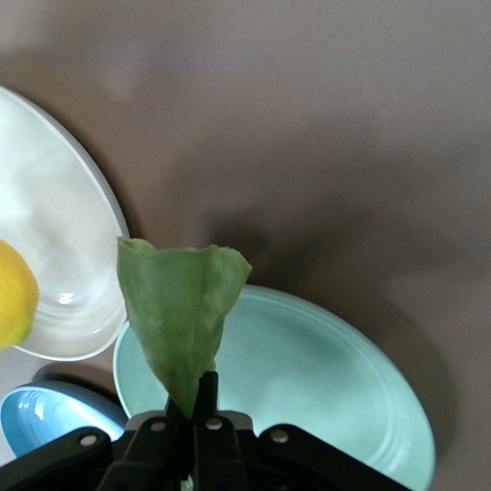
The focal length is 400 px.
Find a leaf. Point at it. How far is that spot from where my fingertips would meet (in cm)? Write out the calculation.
Where the fingertips would meet: pixel (196, 391), depth ≈ 16.4 cm
Leaf: pixel (180, 292), depth ≈ 13.8 cm
Ahead = object depth - fingertip depth = 13.8 - 16.4 = -2.6 cm
Right of the fingertips ≈ -0.4 cm
Down from the fingertips ≈ -4.4 cm
Straight-line distance = √(ahead² + right² + down²) = √((-2.6)² + (-0.4)² + (-4.4)²) = 5.1 cm
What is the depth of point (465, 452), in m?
0.219
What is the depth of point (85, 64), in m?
0.199
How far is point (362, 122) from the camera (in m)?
0.163
